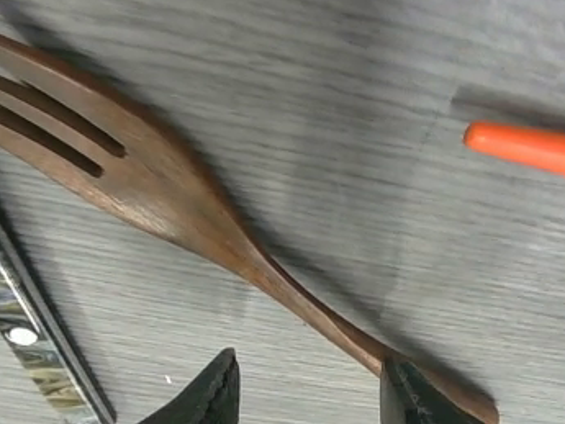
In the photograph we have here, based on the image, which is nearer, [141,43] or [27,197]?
[141,43]

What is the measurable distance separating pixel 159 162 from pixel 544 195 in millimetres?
75

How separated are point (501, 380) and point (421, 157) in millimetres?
83

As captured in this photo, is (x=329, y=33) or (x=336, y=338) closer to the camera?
(x=329, y=33)

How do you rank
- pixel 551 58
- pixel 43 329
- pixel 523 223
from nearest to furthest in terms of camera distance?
1. pixel 551 58
2. pixel 523 223
3. pixel 43 329

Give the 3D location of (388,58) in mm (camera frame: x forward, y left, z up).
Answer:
(109, -18, 25)

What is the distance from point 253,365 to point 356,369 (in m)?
0.03

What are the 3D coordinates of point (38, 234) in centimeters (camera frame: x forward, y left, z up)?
(14.2, 5.2, -0.5)

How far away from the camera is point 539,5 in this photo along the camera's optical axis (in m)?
0.10

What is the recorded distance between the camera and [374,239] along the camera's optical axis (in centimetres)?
13.7

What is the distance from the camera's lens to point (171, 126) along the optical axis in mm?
120

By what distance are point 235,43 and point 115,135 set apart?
0.089 ft

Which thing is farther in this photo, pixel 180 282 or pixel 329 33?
pixel 180 282

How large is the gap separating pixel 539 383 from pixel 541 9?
4.40 inches

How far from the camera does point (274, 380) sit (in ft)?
0.58

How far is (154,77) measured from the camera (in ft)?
0.37

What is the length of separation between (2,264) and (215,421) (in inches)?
2.39

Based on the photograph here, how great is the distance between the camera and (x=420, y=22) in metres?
0.10

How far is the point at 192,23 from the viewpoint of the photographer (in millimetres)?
107

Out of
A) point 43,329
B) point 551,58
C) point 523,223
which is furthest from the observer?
point 43,329

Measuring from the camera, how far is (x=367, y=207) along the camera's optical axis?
5.17 inches

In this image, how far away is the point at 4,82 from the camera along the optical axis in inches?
4.53

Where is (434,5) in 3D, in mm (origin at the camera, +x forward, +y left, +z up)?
(102, -24, 32)
